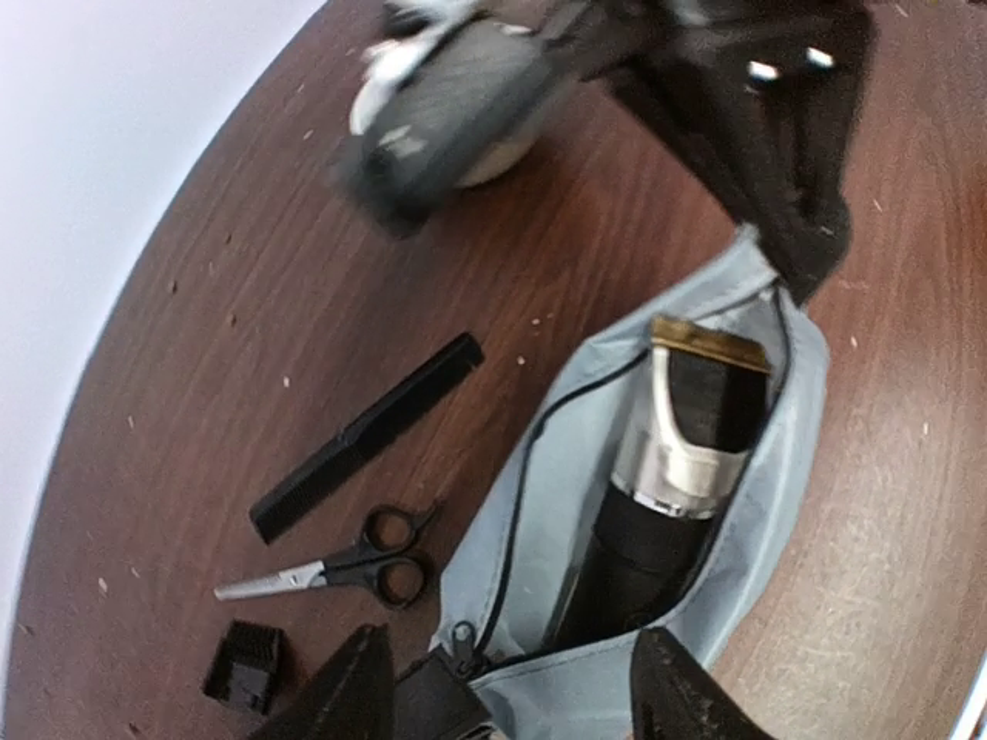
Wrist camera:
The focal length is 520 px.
If sunlight bounced off a mirror at the gold-toothed blade and landed on the grey zip pouch, which way in the frame would the reflected light travel, right or left? -> left
Suppose the photo is turned upside down. Does the grey zip pouch end up nearer the top than the gold-toothed blade? -> yes
If the wrist rolled 180 degrees so the camera is upside down, would the gold-toothed blade show up to the left or right of the grey zip pouch? -> left
